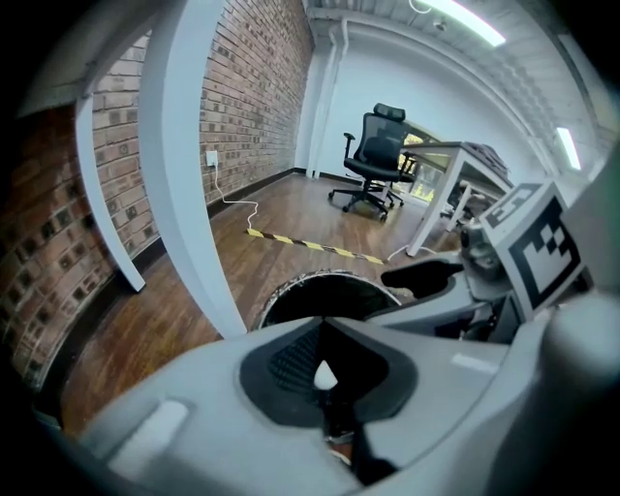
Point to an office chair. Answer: (x=373, y=155)
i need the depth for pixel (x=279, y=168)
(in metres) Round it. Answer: The camera depth at pixel (x=279, y=168) is 1.7 m.
